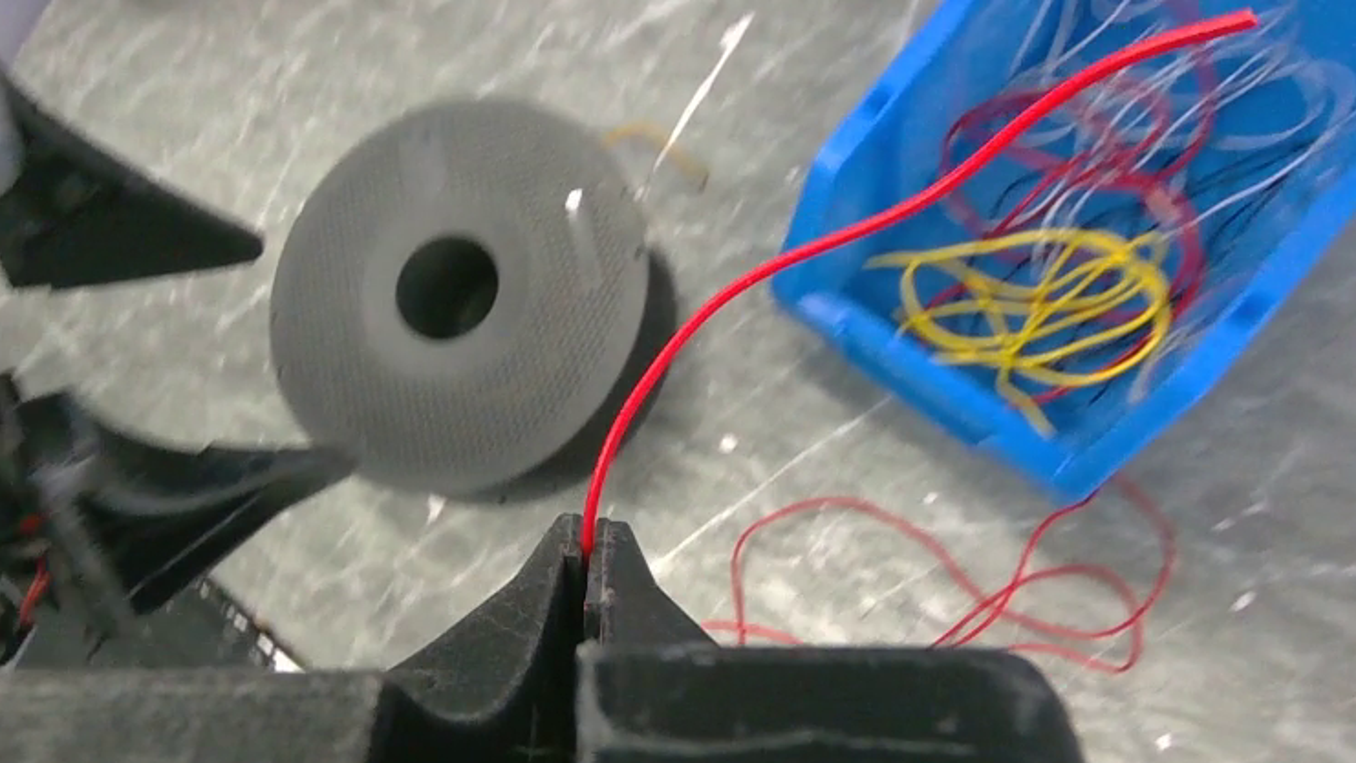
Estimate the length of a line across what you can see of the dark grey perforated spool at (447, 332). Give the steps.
True size: about 19.3 cm
Edge pixels: (361, 470), (578, 124)
Size in pixels = sqrt((578 - 361)^2 + (470 - 124)^2) = 408 px
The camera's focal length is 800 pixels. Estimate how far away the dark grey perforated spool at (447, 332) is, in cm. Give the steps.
Depth = focal length * true size / size in pixels = 800 * 19.3 / 408 = 37.8 cm
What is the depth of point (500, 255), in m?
0.376
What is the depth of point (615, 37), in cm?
45.7
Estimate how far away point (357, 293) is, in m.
0.392
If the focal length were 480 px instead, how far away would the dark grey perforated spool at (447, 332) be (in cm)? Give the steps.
Depth = focal length * true size / size in pixels = 480 * 19.3 / 408 = 22.7 cm
